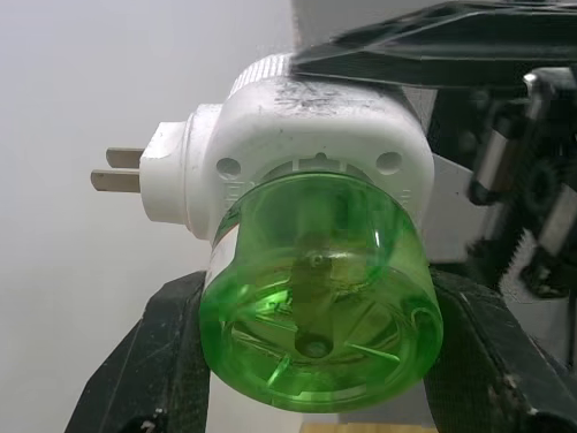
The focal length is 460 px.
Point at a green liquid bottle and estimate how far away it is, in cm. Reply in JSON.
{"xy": [321, 321], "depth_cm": 7.3}
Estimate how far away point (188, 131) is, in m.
0.10
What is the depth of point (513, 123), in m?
0.11
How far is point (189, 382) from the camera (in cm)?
6.9
